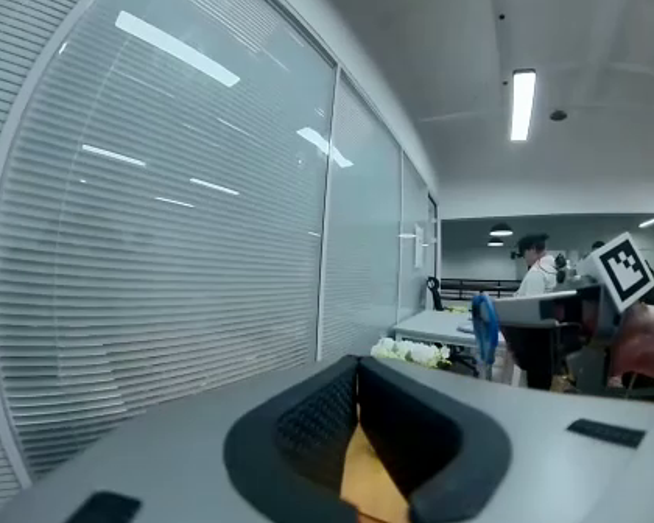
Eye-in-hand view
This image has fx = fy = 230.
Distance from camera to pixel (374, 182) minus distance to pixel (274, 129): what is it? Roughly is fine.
708 millimeters.
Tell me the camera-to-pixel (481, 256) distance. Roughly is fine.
4647 millimeters.
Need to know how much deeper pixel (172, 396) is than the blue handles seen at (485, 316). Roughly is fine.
368 millimeters.
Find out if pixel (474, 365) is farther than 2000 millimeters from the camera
Yes.
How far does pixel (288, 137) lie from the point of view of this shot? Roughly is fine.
884 millimeters.
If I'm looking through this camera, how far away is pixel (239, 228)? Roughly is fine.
747 millimeters.
